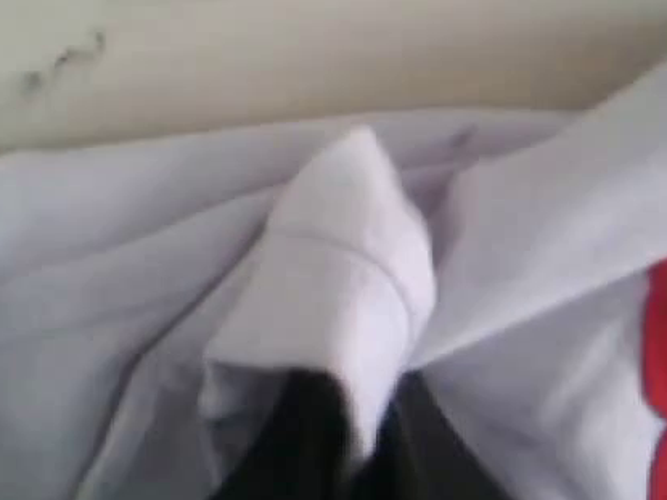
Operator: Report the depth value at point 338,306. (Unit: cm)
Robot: Its depth is about 10.8 cm.
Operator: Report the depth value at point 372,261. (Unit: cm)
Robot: Its depth is about 11.2 cm.
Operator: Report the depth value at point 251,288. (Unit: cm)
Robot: Its depth is about 11.6 cm.
